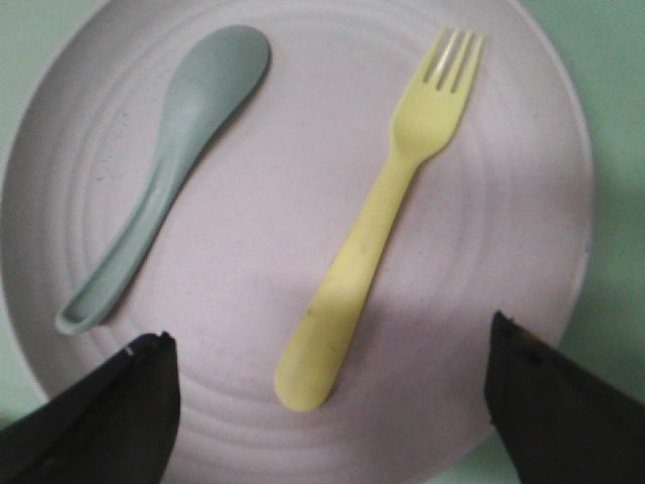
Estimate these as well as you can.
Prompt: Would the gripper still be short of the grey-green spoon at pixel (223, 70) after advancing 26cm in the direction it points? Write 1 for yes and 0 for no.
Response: 0

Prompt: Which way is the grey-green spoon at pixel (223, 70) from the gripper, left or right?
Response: Looks like left.

